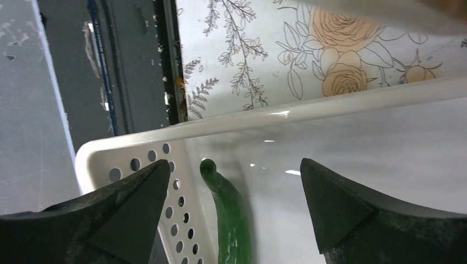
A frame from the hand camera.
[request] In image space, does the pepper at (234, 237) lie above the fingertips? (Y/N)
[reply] N.
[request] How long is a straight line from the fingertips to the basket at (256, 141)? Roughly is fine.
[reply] About 3 centimetres straight-line.
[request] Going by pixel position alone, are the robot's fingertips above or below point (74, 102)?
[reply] The robot's fingertips appear below point (74, 102) in the 2D image.
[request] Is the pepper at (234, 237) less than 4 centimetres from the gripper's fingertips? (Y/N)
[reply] N.
